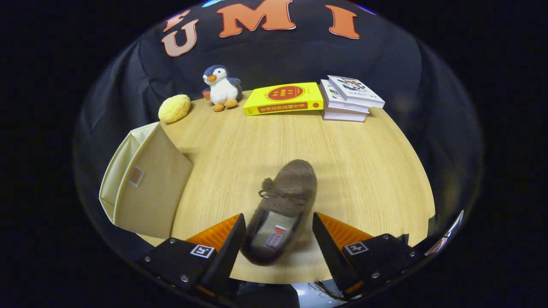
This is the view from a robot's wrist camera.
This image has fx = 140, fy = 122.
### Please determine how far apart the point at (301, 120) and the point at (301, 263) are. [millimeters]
About 428mm

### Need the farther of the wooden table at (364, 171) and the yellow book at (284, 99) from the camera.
The yellow book

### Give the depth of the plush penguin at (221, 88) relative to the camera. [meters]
About 0.443m

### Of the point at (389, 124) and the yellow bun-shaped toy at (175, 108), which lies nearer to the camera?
The point at (389, 124)

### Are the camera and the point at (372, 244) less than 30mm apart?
No

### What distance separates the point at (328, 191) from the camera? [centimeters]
About 27.1cm

